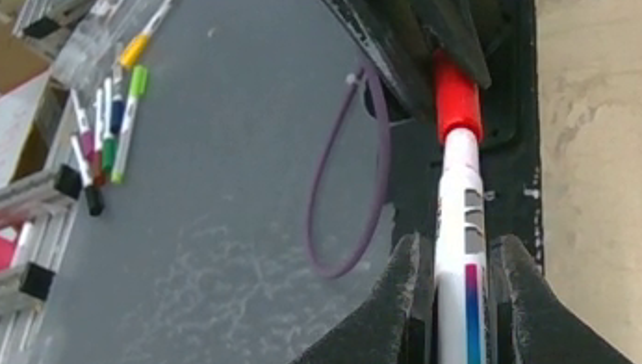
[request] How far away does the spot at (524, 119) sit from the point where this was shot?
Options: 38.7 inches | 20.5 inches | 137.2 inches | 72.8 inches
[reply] 20.5 inches
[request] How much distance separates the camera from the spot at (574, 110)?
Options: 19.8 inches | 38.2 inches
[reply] 19.8 inches
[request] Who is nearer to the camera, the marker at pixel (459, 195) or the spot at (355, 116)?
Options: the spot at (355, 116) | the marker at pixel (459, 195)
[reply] the marker at pixel (459, 195)
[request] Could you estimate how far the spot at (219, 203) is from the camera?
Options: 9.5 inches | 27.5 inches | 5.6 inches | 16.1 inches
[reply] 27.5 inches
